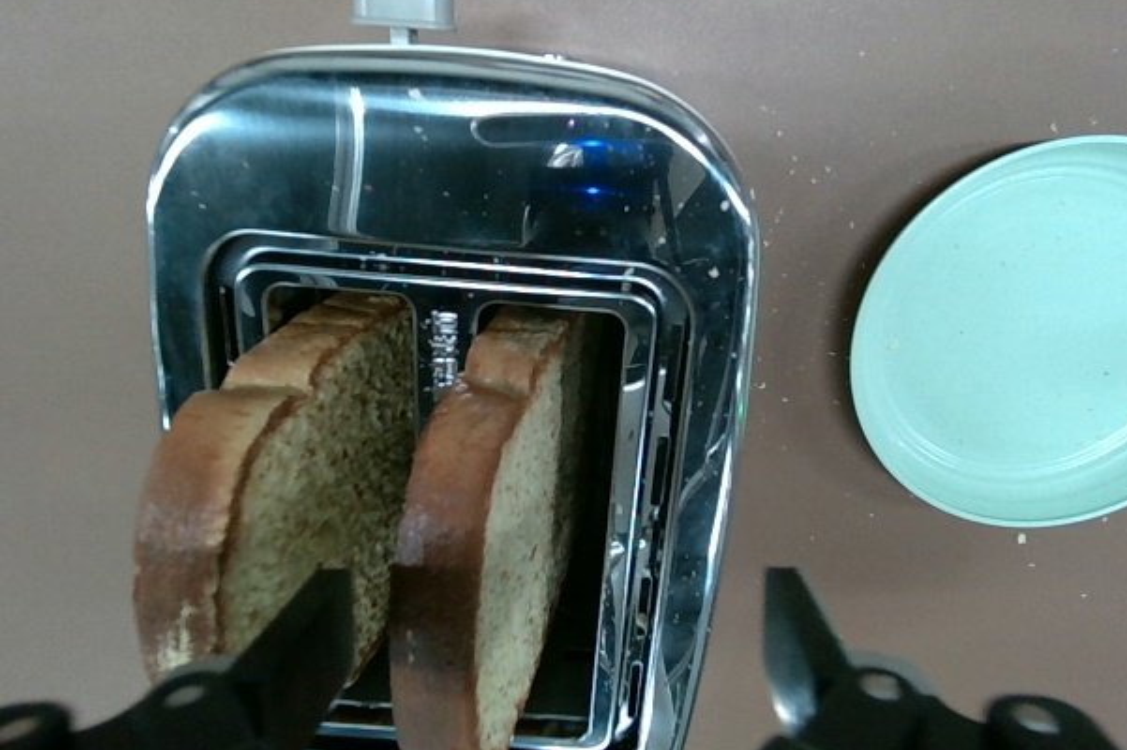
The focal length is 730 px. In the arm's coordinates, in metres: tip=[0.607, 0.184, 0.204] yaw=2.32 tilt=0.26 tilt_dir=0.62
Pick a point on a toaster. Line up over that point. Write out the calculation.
Toaster: pixel (452, 180)
Going straight down, the gripper lands at: (572, 496)
Error right in the image ≈ -0.023 m
Error up in the image ≈ 0.087 m
Image right, in the arm's axes = (cos(yaw), sin(yaw)) = (cos(2.32), sin(2.32)) = (-0.681, 0.732)
Image up, in the arm's axes = (-sin(yaw), cos(yaw)) = (-0.732, -0.681)
Move = error right × image right + error up × image up = -0.023 × (-0.681, 0.732) + 0.087 × (-0.732, -0.681) = (-0.048, -0.076) m
Goal = tip + move = (0.607, 0.184) + (-0.048, -0.076) = (0.559, 0.108) m
Distance to move = √((-0.048)² + (-0.076)²) = 0.090 m
Lined up to begin with (within 0.02 m)? 0.090 ≥ 0.02, so no
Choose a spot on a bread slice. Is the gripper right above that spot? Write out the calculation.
Bread slice: pixel (276, 477)
Going straight down, the gripper lands at: (572, 496)
Error right in the image ≈ -0.060 m
Error up in the image ≈ 0.030 m
Image right, in the arm's axes = (cos(yaw), sin(yaw)) = (cos(2.32), sin(2.32)) = (-0.681, 0.732)
Image up, in the arm's axes = (-sin(yaw), cos(yaw)) = (-0.732, -0.681)
Move = error right × image right + error up × image up = -0.060 × (-0.681, 0.732) + 0.030 × (-0.732, -0.681) = (0.019, -0.064) m
Goal = tip + move = (0.607, 0.184) + (0.019, -0.064) = (0.626, 0.120) m
Distance to move = √(0.019² + (-0.064)²) = 0.067 m
Lined up (within 0.02 m)? 0.067 ≥ 0.02, so no
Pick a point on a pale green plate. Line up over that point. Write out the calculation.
Pale green plate: pixel (1026, 345)
Going straight down, the gripper lands at: (572, 496)
Error right in the image ≈ 0.215 m
Error up in the image ≈ -0.029 m, after correcting for the viewing angle (in raw pixels, the point is above the landing spot)
Image right, in the arm's axes = (cos(yaw), sin(yaw)) = (cos(2.32), sin(2.32)) = (-0.681, 0.732)
Image up, in the arm's axes = (-sin(yaw), cos(yaw)) = (-0.732, -0.681)
Move = error right × image right + error up × image up = 0.215 × (-0.681, 0.732) + (-0.029) × (-0.732, -0.681) = (-0.125, 0.177) m
Goal = tip + move = (0.607, 0.184) + (-0.125, 0.177) = (0.482, 0.361) m
Distance to move = √((-0.125)² + 0.177²) = 0.217 m
Lined up to begin with (within 0.02 m)? 0.217 ≥ 0.02, so no
